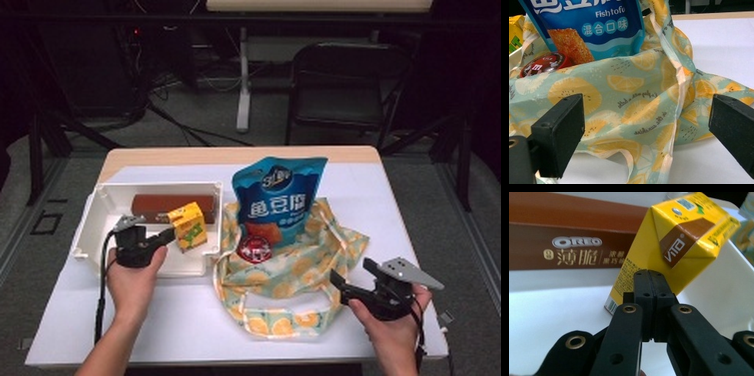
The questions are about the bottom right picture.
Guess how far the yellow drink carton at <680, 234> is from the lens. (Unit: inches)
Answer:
about 3.2in
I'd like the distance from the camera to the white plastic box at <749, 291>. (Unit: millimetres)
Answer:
about 137mm
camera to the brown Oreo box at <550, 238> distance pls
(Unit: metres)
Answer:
about 0.136m
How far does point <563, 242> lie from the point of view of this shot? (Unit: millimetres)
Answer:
about 142mm
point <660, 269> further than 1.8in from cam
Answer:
yes
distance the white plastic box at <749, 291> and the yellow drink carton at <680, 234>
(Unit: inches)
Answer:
about 3.9in
